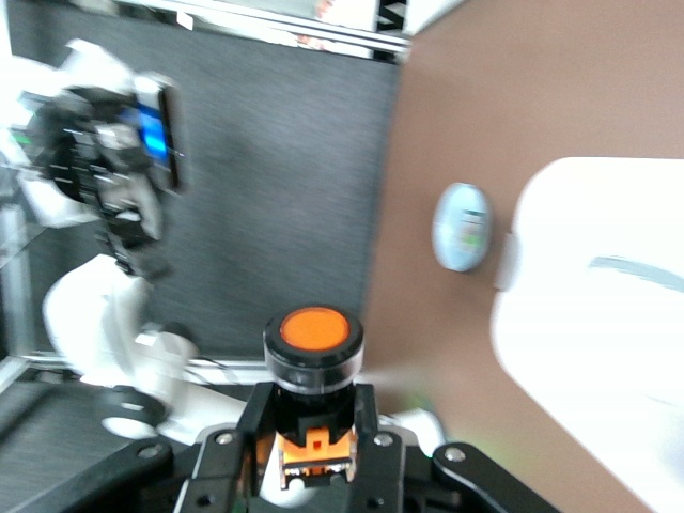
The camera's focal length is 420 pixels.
lens-to-point (x=24, y=413) distance ... 126.2cm
the orange switch at (x=312, y=340) camera depth ... 13.7cm
point (x=419, y=425) camera depth ... 91.9cm
